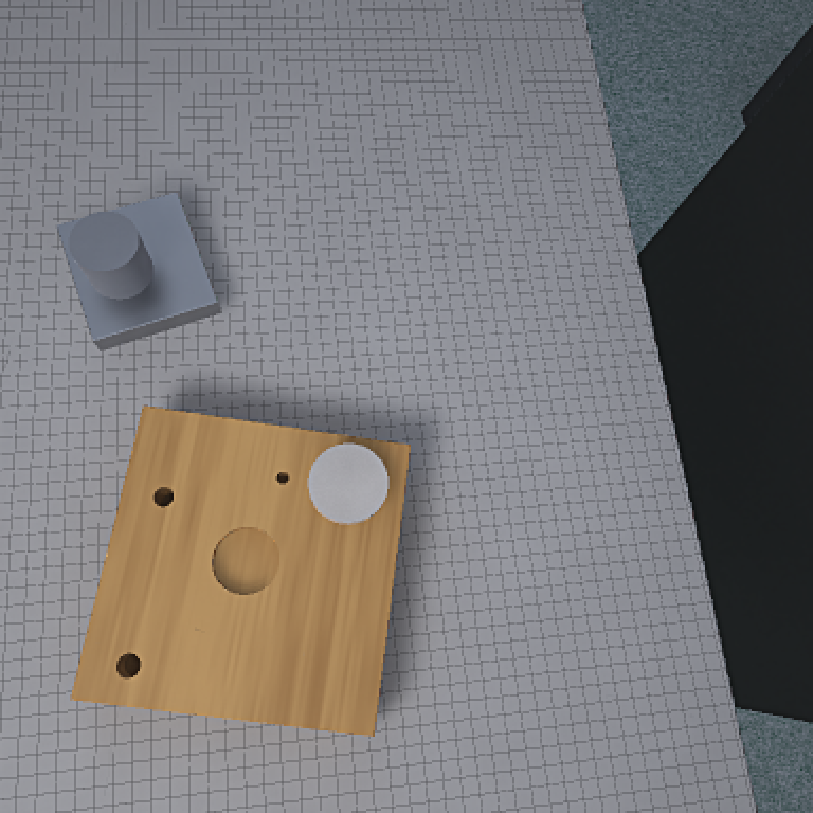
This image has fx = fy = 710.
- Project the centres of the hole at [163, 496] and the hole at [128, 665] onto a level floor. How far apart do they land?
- 7 centimetres
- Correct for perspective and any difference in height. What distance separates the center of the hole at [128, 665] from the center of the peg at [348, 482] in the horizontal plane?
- 12 centimetres
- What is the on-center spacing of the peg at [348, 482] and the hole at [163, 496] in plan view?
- 8 centimetres
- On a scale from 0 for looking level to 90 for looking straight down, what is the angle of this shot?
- 72°
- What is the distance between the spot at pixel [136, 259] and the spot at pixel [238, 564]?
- 15 centimetres
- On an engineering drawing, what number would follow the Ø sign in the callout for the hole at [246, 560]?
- 3 centimetres
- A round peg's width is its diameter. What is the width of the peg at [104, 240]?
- 3 centimetres
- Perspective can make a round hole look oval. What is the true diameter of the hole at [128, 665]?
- 1 centimetre
